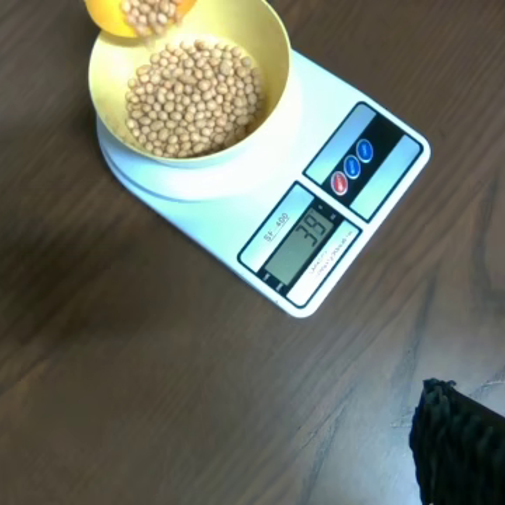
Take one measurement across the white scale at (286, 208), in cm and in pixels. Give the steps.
Real size ~ 15.1 cm
Edges: (191, 237), (319, 66)
Apparent size = sqrt((319 - 191)**2 + (237 - 66)**2) = 214 px
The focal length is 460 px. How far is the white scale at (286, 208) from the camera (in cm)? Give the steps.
Depth = focal length * real size / apparent size = 460 * 15.1 / 214 = 32.5 cm
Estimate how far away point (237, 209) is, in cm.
30.5
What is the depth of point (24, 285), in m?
0.33
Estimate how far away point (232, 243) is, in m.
0.30
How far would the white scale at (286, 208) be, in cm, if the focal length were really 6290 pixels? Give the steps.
Depth = focal length * real size / apparent size = 6290 * 15.1 / 214 = 443.8 cm
